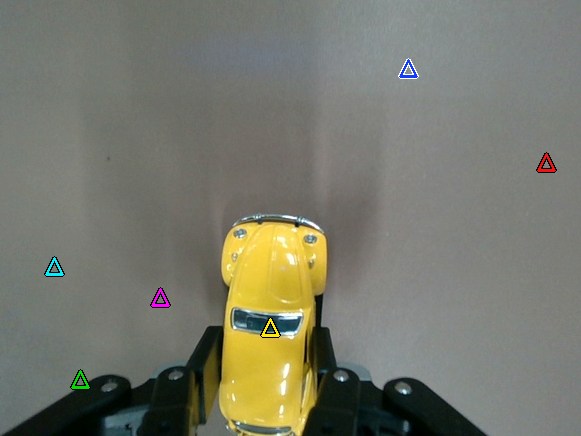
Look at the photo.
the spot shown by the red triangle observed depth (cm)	16
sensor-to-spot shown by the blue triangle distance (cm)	16
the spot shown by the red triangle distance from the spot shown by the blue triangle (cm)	8
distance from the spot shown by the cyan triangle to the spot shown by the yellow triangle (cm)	12
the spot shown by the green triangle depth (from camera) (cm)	19
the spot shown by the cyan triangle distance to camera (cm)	18
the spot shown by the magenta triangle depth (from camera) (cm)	18
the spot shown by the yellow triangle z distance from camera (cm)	14
